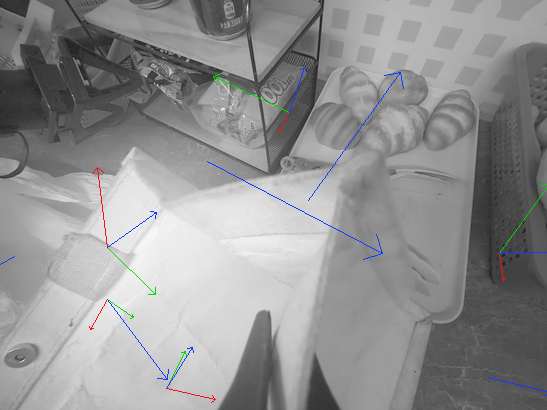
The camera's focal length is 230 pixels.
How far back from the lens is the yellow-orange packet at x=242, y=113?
About 33.8 cm.
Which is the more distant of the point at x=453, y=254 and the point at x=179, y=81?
The point at x=179, y=81.
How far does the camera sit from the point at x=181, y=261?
About 17.2 cm.
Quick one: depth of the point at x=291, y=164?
About 35.0 cm.
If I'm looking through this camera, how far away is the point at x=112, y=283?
About 16.8 cm.
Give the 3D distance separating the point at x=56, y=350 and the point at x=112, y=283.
About 5.5 cm.
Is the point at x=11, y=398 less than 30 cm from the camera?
Yes.
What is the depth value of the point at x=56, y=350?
About 16.5 cm.
